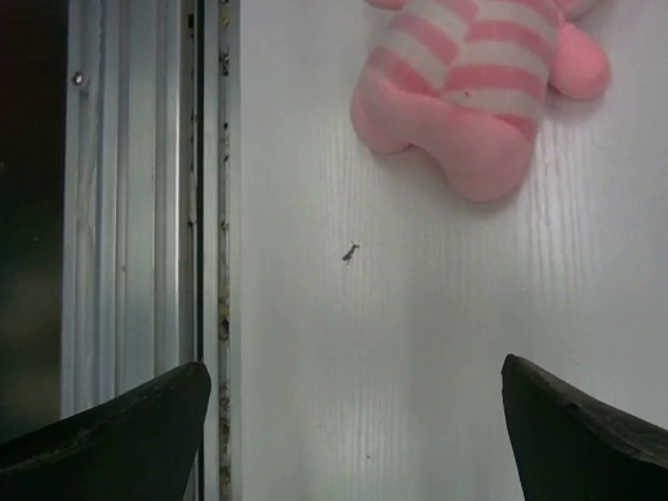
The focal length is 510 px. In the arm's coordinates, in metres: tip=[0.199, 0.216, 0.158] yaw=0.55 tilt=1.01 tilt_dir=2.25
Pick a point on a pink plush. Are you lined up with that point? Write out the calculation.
Pink plush: pixel (462, 69)
Spot straight below the gripper: (415, 368)
Gap right in the picture ≈ 0.033 m
Gap up in the picture ≈ 0.125 m
Picture right, in the arm's axes = (cos(yaw), sin(yaw)) = (cos(0.55), sin(0.55)) = (0.853, 0.523)
Picture up, in the arm's axes = (-sin(yaw), cos(yaw)) = (-0.523, 0.853)
Move = gap right · picture right + gap up · picture up = 0.033 · (0.853, 0.523) + 0.125 · (-0.523, 0.853) = (-0.037, 0.124) m
New position = tip + move = (0.199, 0.216) + (-0.037, 0.124) = (0.162, 0.340) m
Length of the move = √((-0.037)² + 0.124²) = 0.129 m
Lined up (within 0.02 m)? 0.129 ≥ 0.02, so no
